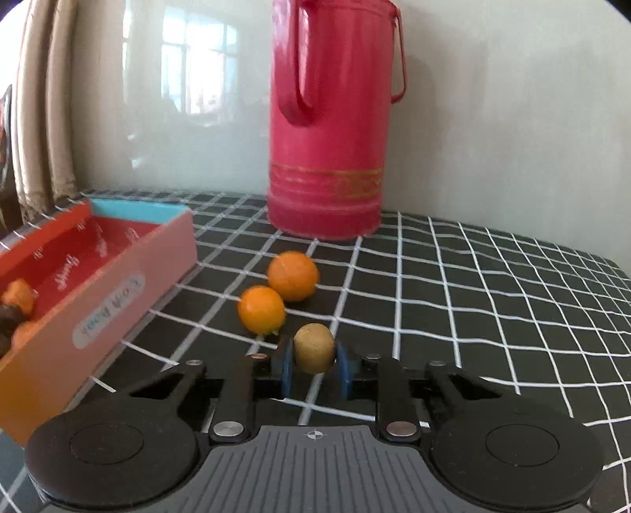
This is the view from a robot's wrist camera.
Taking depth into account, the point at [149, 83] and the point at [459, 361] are sixty-four centimetres apart.
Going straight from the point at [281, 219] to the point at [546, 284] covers thirty-three centimetres.
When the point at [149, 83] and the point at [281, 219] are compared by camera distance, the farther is the point at [149, 83].
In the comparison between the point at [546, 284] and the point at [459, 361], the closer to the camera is the point at [459, 361].
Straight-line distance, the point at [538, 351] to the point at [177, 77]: sixty-four centimetres.
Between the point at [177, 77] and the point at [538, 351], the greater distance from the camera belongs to the point at [177, 77].
